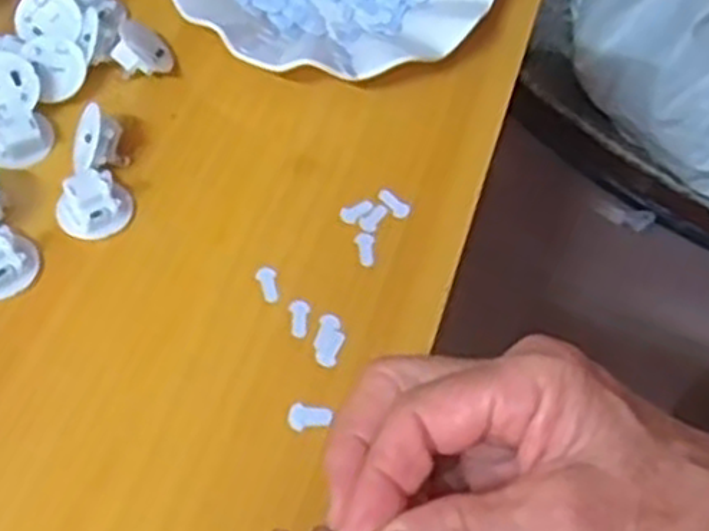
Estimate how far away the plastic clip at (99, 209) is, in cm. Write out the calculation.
Opposite edges: (55, 205), (135, 205)
True span ≈ 3.5 cm
Span in the image = 135 - 55 = 80 px
Focal length ≈ 950 px
Depth = focal length · true span / span in the image = 950 · 3.5 / 80 = 41.6 cm
